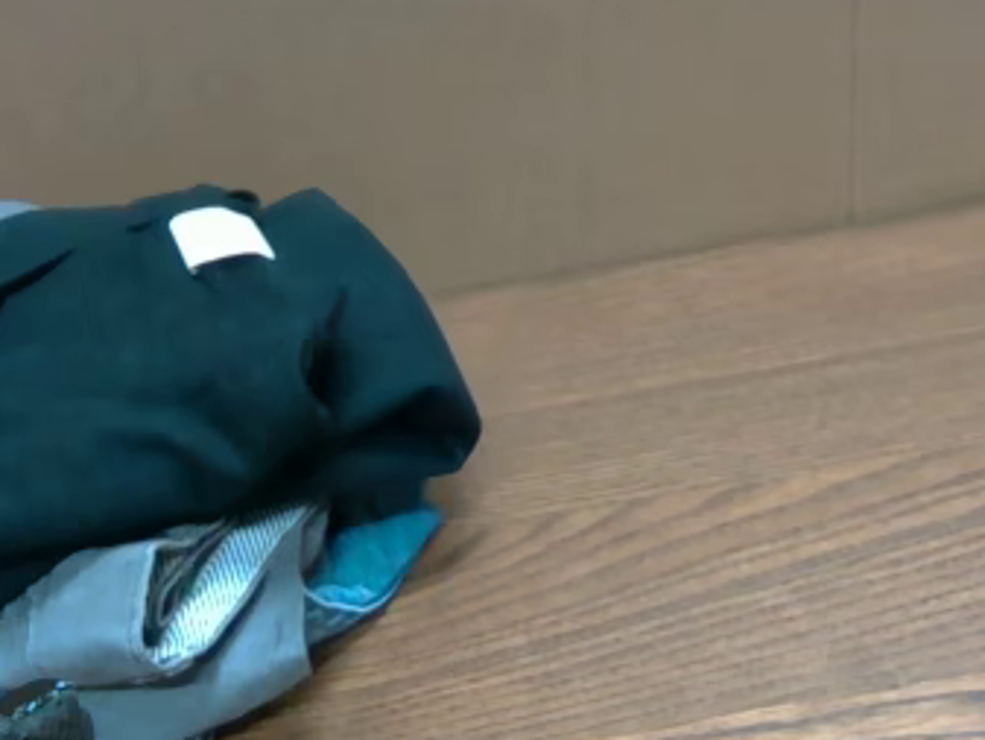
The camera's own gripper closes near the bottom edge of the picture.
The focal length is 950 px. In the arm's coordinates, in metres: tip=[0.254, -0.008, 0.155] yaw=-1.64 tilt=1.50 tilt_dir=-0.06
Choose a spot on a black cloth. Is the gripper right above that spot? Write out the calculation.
Black cloth: at (74, 396)
Spot straight below the gripper: below the picture
Gap right in the picture ≈ -0.157 m
Gap up in the picture ≈ 0.190 m
Picture right, in the arm's axes = (cos(yaw), sin(yaw)) = (cos(-1.64), sin(-1.64)) = (-0.069, -0.998)
Picture up, in the arm's axes = (-sin(yaw), cos(yaw)) = (0.998, -0.069)
Move = gap right · picture right + gap up · picture up = -0.157 · (-0.069, -0.998) + 0.190 · (0.998, -0.069) = (0.200, 0.144) m
New position = tip + move = (0.254, -0.008) + (0.200, 0.144) = (0.454, 0.136) m
Length of the move = √(0.200² + 0.144²) = 0.246 m
Lined up (within 0.02 m)? 0.246 ≥ 0.02, so no
